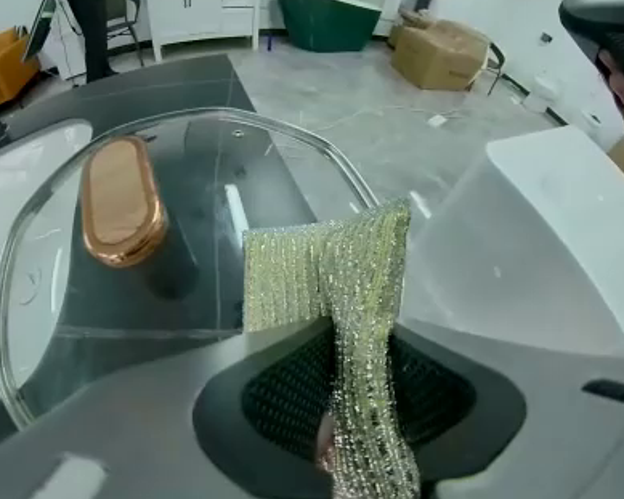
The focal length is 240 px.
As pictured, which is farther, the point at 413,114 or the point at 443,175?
the point at 413,114

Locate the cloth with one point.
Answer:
(347, 328)

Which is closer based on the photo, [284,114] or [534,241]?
[534,241]

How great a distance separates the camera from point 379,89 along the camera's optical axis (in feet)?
5.916

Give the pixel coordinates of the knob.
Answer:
[122, 202]

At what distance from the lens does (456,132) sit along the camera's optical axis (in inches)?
64.01

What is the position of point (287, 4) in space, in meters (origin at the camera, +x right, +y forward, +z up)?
(-0.340, 1.595, 2.264)

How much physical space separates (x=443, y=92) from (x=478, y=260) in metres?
2.243

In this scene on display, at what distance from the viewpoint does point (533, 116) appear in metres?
2.167

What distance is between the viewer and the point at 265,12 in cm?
190.4

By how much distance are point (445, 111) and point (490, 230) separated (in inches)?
68.59

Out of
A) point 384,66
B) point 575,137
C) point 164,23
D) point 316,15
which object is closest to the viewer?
point 575,137

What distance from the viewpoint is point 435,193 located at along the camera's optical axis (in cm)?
128.2

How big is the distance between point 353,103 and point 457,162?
92.8 cm

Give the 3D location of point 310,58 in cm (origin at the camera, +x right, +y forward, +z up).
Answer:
(-8.4, 195.9, 187.5)

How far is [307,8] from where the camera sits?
1.605 meters

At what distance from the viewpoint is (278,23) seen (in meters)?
2.065

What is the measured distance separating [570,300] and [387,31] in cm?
380.8

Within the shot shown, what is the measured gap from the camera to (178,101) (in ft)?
0.820
